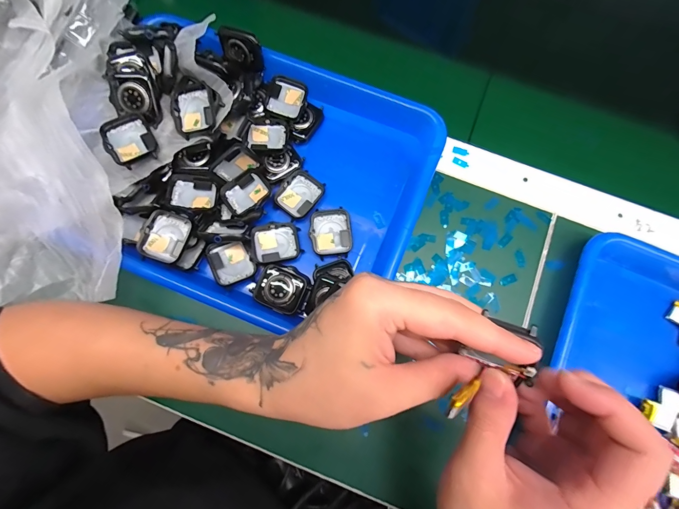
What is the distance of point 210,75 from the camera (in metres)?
0.284

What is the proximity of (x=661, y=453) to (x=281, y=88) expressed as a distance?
1.205ft

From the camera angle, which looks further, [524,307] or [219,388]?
[524,307]

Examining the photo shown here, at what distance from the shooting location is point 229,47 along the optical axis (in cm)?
31.0

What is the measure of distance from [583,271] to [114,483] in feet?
1.399

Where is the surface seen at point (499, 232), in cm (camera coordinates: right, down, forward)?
(15.7, -2.2, 31.3)

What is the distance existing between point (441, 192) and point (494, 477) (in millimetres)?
237

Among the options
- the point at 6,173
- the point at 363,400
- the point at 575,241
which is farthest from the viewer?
the point at 575,241

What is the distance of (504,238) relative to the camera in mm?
312

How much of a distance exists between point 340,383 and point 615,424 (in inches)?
4.92

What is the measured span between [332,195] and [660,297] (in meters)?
0.322

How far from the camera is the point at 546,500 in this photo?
151mm

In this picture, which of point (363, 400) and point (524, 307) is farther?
point (524, 307)

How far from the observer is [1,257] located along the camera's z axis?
10.22 inches

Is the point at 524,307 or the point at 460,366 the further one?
the point at 524,307

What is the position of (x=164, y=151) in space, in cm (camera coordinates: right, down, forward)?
(-15.4, -9.0, 28.1)

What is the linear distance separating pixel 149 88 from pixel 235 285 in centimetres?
18.9

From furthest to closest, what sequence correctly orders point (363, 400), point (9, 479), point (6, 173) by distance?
point (6, 173)
point (9, 479)
point (363, 400)

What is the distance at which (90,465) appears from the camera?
0.256 meters

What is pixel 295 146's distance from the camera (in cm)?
32.0

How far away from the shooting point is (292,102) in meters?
0.322

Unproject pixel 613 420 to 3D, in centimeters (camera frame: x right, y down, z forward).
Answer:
(12.4, 7.5, 14.4)

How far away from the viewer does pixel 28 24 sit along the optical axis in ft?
0.848
